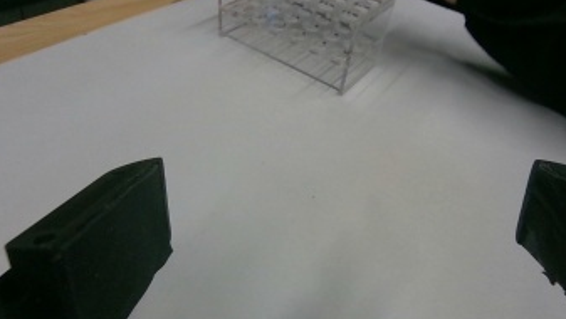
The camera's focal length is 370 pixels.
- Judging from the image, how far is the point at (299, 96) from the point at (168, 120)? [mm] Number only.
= 117
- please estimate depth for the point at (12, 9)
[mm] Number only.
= 1559
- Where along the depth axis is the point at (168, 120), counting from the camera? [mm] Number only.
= 301
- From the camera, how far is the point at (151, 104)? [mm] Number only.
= 311
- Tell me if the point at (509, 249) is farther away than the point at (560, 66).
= No
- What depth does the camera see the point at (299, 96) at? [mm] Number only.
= 339
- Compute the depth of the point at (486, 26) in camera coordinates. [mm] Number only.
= 357
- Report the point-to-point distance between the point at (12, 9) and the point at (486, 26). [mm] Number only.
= 1836
